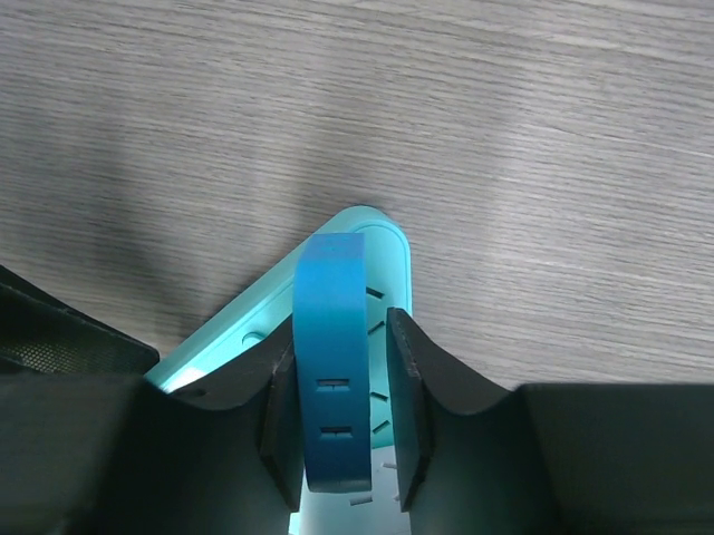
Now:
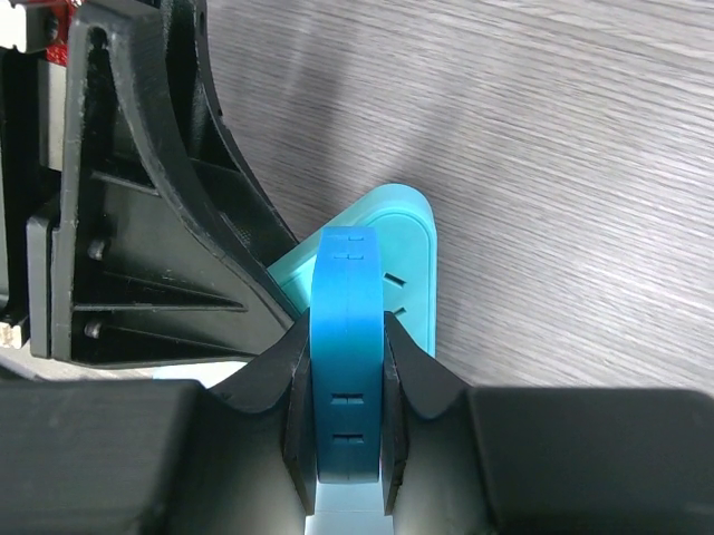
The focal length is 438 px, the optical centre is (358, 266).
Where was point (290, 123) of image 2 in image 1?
[106, 153]
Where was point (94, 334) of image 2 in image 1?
moved
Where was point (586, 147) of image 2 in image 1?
[419, 131]
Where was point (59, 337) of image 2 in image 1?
moved
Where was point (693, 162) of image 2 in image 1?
[517, 130]
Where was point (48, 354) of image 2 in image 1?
moved
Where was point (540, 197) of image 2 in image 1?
[388, 188]
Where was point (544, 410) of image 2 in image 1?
on the gripper
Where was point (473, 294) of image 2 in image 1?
hidden
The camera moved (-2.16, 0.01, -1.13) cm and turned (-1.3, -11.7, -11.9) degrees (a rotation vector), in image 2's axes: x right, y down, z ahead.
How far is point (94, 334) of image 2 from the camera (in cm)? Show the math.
Match in image 1: it moved, so can't triangulate
Depth by eye: about 13.1 cm
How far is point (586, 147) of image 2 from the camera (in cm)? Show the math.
Match in image 1: (419, 131)
Lens distortion: small
With the camera's turn undone = (419, 131) rotated by (1.3, 11.7, 11.9) degrees = (545, 138)
Parallax in x = 545 - 586 = -41 px
Pixels from centre = 545 - 358 = 187 px
Depth = (focal length * move right - pixels from centre * move ahead) / parallax = (438 * (-2.16) - 187 * (-1.13)) / (-41) = (-946.08 - (-211.31)) / (-41) = -734.77 / (-41) = 17.9 cm
